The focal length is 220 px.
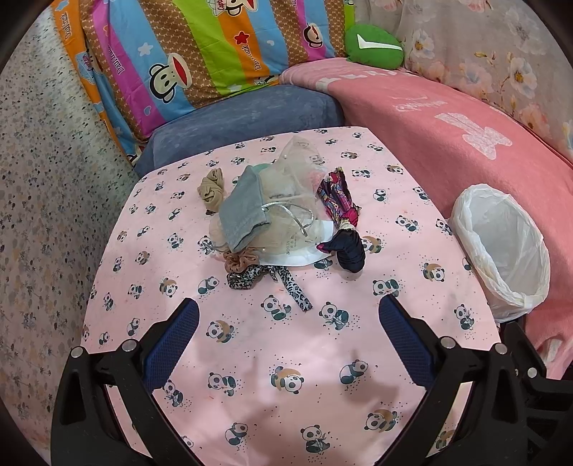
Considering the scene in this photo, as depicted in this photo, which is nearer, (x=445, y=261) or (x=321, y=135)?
(x=445, y=261)

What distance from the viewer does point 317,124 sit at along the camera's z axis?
775 mm

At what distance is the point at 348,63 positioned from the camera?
2.992 ft

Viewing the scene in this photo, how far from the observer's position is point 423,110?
1.582 ft

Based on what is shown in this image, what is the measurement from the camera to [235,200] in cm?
27.5

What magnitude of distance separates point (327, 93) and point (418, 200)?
2.150 ft

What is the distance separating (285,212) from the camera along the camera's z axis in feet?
0.79

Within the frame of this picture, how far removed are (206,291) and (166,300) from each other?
0.230 ft

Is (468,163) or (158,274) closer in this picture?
(158,274)

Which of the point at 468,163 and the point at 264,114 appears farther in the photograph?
the point at 264,114

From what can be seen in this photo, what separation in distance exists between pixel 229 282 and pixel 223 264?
0.113ft

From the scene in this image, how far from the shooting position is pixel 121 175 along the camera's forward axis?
2.215 ft

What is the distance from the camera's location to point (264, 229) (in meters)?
0.24

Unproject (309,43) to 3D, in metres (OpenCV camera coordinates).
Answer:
(0.114, -0.986, 0.831)

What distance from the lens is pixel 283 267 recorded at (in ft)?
0.94

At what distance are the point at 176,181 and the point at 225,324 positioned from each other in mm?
384

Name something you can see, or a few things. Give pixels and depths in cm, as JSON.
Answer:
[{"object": "sheer drawstring bag", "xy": [297, 186], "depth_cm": 29.9}, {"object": "leopard-print strip", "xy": [282, 277], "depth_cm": 28.0}, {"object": "pinkish scrunchie", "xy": [241, 260], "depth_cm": 26.8}, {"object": "pink panda-print cloth", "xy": [250, 358], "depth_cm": 22.3}, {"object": "magenta patterned wrapper", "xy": [338, 197], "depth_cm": 33.3}, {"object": "grey pouch", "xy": [243, 214], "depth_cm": 25.4}]

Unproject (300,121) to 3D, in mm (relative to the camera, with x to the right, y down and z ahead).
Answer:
(48, -408, 735)
